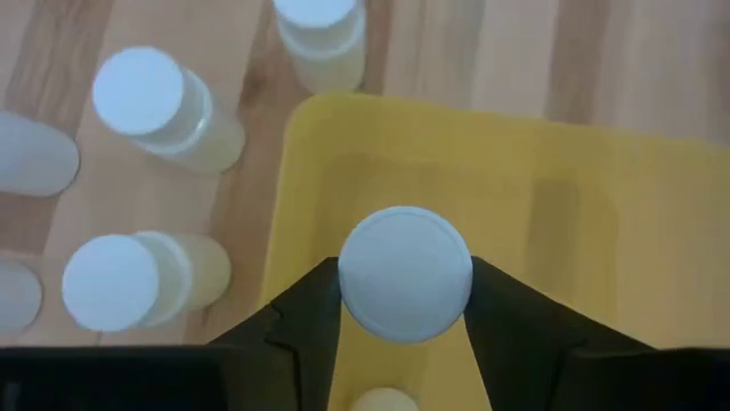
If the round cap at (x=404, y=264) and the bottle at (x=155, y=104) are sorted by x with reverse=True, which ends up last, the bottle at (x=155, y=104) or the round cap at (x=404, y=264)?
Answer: the bottle
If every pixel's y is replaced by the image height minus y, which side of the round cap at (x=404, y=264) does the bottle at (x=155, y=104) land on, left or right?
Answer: left
